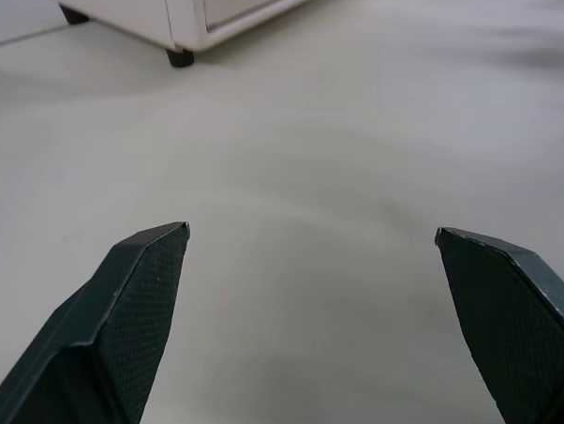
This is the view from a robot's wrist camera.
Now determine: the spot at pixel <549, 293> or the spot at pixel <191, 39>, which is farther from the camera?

spot at pixel <191, 39>

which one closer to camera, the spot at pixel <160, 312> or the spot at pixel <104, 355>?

spot at pixel <104, 355>

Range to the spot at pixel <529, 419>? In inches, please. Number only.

2.5

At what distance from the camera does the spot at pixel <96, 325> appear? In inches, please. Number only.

2.3

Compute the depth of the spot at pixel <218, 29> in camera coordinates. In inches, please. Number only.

10.3

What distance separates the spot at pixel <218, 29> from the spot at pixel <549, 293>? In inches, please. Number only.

10.4

